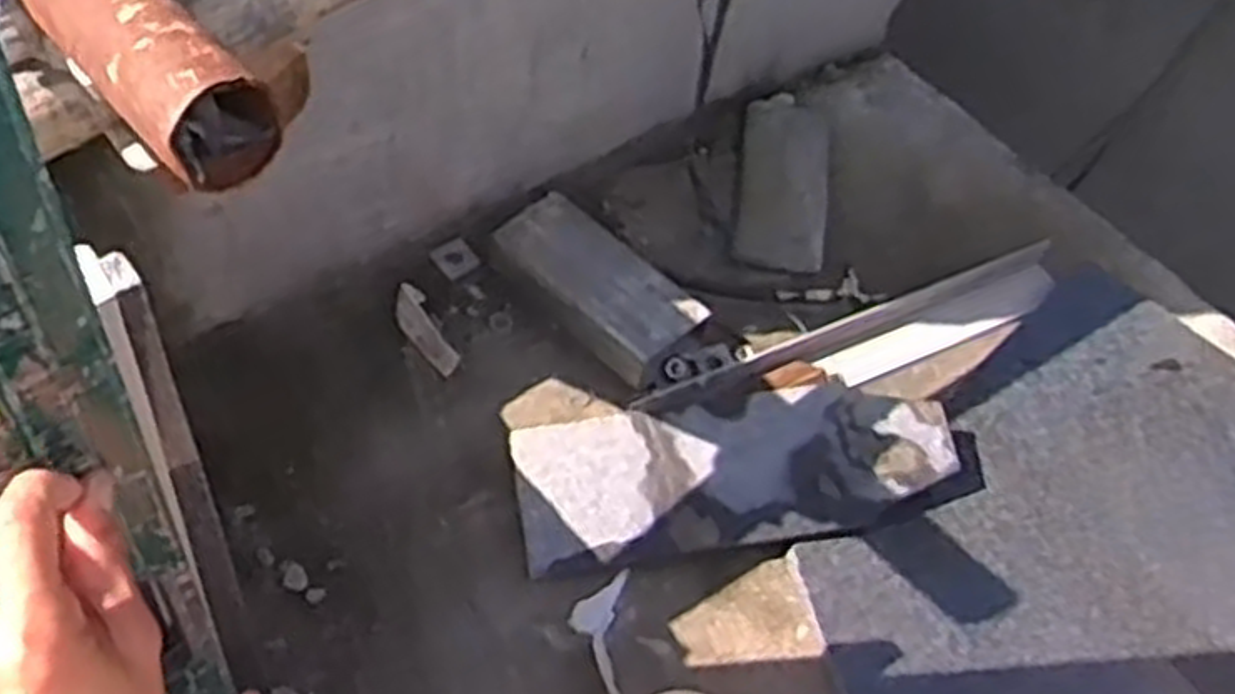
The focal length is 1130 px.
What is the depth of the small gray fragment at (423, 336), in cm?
103.6
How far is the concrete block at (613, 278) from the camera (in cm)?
104.9
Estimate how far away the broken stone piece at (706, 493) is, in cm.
93.6
